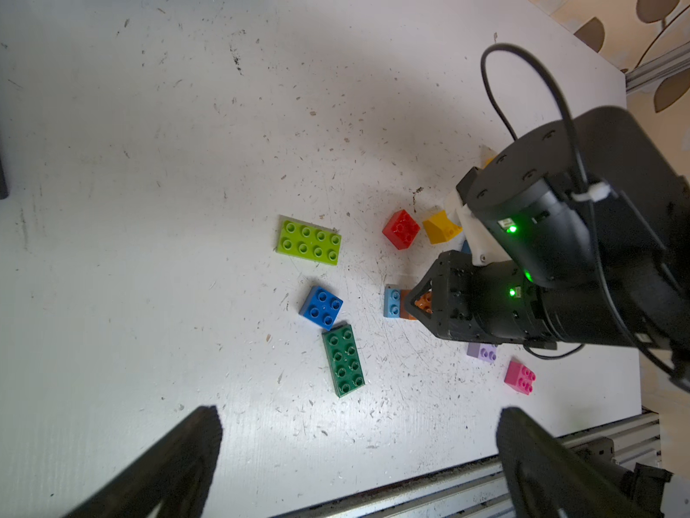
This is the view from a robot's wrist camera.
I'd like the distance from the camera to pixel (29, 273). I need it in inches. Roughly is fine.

That's 9 inches.

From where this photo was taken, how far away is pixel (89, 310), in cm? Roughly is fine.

Roughly 23 centimetres.

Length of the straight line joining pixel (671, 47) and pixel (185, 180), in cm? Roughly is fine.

Close to 97 centimetres.

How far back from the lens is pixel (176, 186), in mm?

It's 262 millimetres away.

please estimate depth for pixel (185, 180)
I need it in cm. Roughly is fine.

Approximately 27 centimetres.

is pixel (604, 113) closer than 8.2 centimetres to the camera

No.

